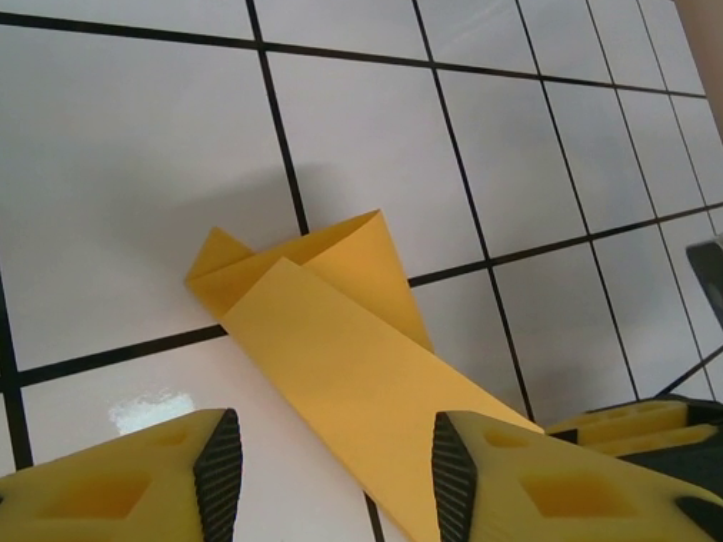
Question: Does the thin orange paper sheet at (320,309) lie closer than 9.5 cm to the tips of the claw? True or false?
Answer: true

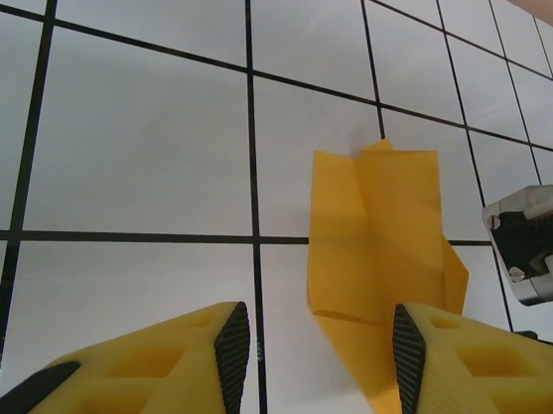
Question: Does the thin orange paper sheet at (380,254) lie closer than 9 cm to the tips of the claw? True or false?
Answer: false

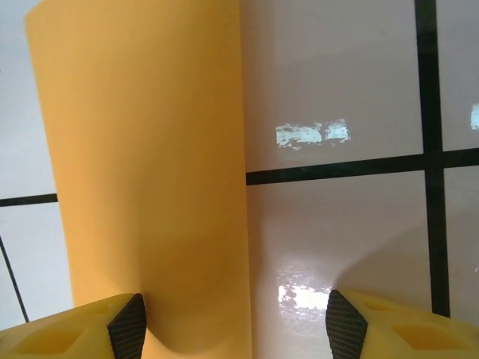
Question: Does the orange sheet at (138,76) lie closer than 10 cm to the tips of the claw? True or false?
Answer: true

